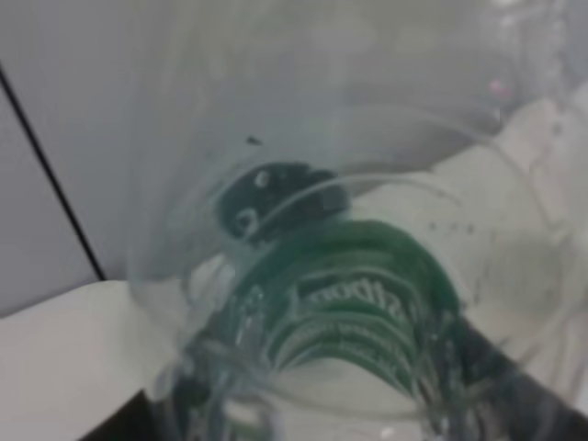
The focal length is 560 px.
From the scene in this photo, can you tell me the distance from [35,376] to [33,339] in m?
0.026

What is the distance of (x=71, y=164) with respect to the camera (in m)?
0.296

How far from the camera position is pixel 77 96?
0.277 metres

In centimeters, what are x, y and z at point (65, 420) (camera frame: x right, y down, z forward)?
(-10.1, 9.0, 25.1)

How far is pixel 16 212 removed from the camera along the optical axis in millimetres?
299

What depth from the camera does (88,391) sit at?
26.4 centimetres

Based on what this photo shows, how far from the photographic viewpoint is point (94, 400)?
25.9cm

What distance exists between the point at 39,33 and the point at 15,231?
111mm

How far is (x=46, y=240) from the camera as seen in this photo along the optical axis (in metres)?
0.316

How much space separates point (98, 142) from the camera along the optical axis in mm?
294

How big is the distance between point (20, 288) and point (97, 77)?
13.3cm

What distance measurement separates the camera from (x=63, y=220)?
1.027ft

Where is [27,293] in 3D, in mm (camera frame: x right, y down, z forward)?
(-153, 44, 325)

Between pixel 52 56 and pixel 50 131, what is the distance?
40 millimetres
